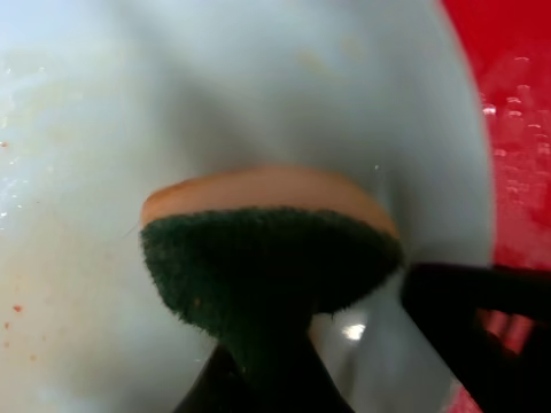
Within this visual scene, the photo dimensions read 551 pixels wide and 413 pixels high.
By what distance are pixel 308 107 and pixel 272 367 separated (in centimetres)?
6.2

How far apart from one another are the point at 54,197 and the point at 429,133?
0.101 m

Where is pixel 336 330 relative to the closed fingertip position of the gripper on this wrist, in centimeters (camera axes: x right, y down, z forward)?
(2.3, 0.6, 2.3)

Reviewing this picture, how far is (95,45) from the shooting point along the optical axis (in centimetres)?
7.4

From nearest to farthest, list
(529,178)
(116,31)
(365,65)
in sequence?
1. (116,31)
2. (365,65)
3. (529,178)

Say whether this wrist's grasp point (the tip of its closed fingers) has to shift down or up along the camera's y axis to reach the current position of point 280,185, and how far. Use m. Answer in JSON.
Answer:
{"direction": "up", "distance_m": 0.039}

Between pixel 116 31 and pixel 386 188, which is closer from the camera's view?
pixel 116 31

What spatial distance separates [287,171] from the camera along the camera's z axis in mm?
97

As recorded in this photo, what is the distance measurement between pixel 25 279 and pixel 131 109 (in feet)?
0.141

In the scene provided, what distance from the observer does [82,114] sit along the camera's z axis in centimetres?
7.5

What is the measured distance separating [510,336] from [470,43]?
8.8cm

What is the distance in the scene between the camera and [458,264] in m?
0.124

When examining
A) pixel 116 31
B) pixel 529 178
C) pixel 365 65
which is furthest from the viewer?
pixel 529 178

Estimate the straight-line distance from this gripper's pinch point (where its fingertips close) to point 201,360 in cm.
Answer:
1.8

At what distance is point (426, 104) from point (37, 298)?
113mm

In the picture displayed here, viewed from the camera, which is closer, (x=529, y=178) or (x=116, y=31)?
(x=116, y=31)

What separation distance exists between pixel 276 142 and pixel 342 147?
0.066ft

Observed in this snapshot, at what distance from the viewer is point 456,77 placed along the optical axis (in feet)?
0.375

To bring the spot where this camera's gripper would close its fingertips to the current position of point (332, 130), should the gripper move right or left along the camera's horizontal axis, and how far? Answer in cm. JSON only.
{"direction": "right", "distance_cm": 1.8}

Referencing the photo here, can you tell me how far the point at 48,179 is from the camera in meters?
0.075

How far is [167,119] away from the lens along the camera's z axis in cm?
8.2

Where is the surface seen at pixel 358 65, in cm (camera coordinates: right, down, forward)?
(2.2, -3.7, 9.9)

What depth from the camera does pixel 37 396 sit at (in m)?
0.084

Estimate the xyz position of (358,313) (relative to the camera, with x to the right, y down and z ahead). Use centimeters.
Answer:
(2.7, 3.5, 12.0)

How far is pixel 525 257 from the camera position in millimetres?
147

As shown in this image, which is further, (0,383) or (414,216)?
(414,216)

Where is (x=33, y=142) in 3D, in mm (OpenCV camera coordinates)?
(-48, -13, 73)
